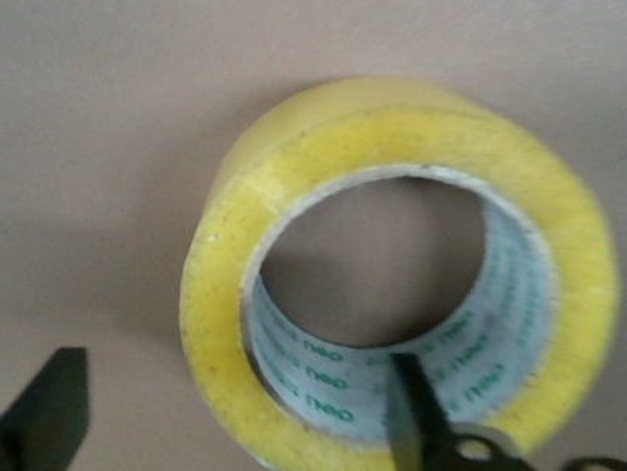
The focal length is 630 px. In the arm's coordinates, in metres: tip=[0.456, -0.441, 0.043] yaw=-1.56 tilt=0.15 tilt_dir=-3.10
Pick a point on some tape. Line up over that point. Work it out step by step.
Tape: at (512, 362)
Where the gripper would land: (237, 397)
Error right in the picture ≈ 0.073 m
Error up in the picture ≈ 0.006 m
Picture right, in the arm's axes = (cos(yaw), sin(yaw)) = (cos(-1.56), sin(-1.56)) = (0.011, -1.000)
Picture up, in the arm's axes = (-sin(yaw), cos(yaw)) = (1.000, 0.011)
Move = error right × picture right + error up × picture up = 0.073 × (0.011, -1.000) + 0.006 × (1.000, 0.011) = (0.007, -0.073) m
Target = tip + move = (0.456, -0.441) + (0.007, -0.073) = (0.463, -0.514) m
Distance to move = √(0.007² + (-0.073)²) = 0.073 m
Already lined up (within 0.02 m)? 0.073 ≥ 0.02, so no
